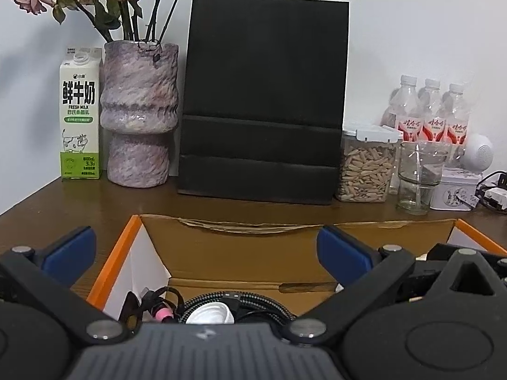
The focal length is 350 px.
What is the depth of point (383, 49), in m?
0.61
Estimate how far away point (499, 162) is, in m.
0.61
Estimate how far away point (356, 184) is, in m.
0.55
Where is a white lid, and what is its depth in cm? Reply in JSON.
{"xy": [366, 132], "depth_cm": 52.7}
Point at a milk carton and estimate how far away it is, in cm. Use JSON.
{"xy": [79, 71], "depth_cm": 57.4}
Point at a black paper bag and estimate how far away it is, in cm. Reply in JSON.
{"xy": [265, 77], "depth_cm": 53.6}
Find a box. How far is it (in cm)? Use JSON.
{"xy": [454, 180], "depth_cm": 50.9}
